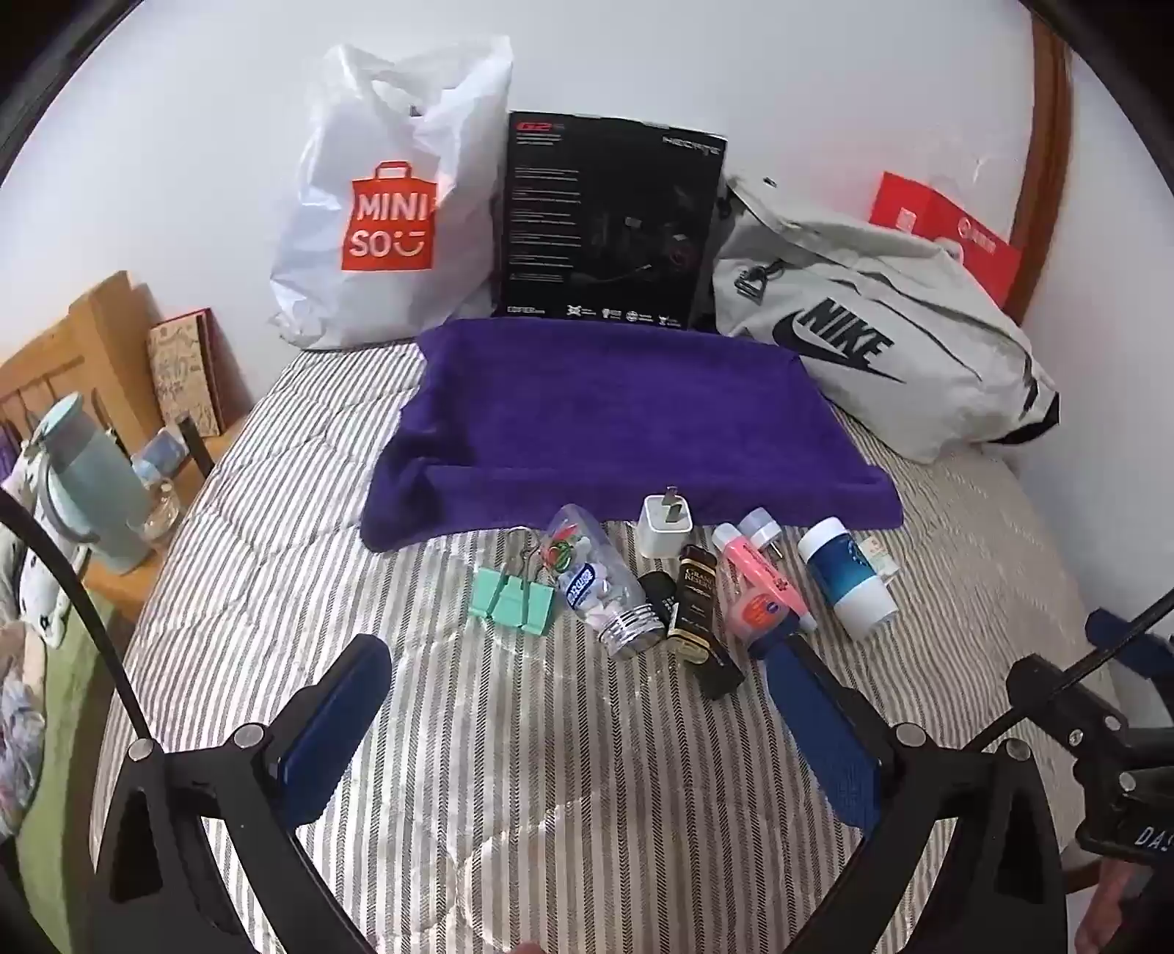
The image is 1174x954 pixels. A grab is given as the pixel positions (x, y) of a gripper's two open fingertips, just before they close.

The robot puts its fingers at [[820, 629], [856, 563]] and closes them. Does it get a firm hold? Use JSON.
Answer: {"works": true}

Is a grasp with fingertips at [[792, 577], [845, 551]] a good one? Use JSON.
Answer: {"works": true}

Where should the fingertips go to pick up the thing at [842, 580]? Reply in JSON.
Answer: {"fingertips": [[795, 539], [880, 641]]}

